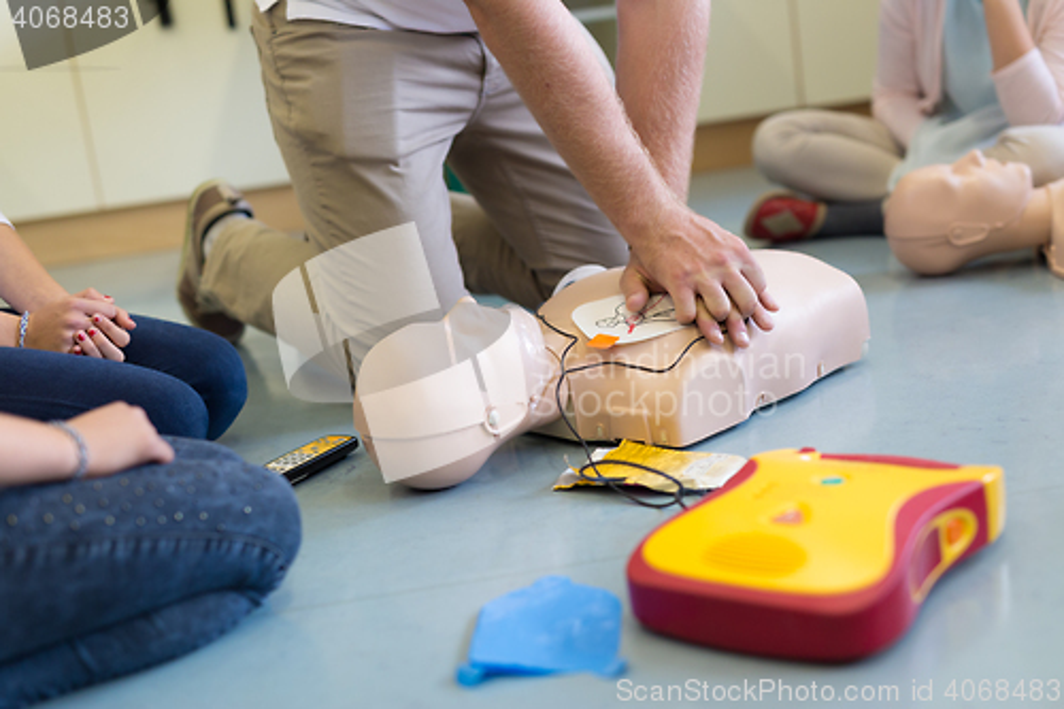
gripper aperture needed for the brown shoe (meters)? 0.11 m
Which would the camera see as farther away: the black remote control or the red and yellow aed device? the black remote control
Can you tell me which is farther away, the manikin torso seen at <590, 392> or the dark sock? the dark sock
